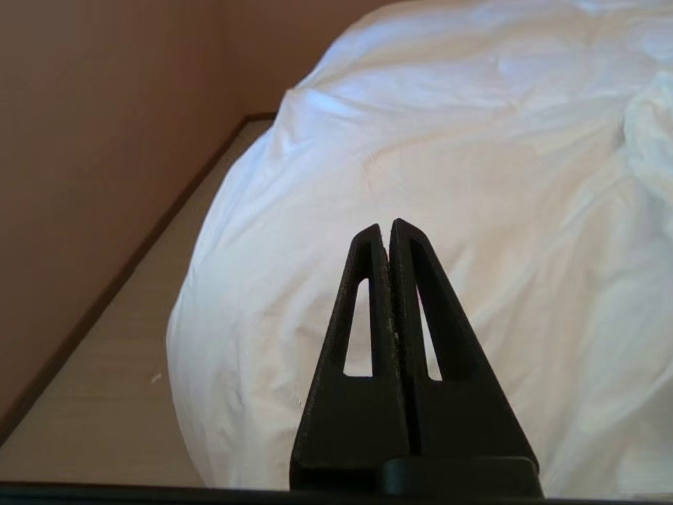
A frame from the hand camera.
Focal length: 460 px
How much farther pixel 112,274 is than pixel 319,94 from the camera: 0.688 m.
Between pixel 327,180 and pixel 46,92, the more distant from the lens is pixel 46,92.
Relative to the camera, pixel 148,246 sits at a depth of 1.701 m.
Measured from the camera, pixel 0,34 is 1.123 m away.
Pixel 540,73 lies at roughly 0.785 m from the camera.
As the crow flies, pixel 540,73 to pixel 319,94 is 0.387 m.
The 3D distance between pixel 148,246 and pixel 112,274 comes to 0.226 m.
